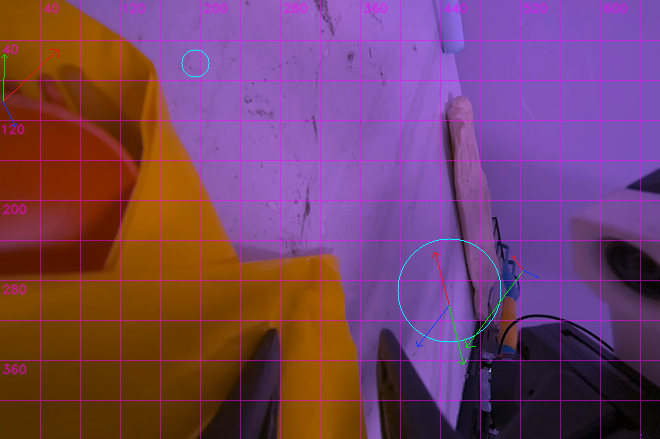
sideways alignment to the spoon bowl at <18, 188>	Left 2 inches.
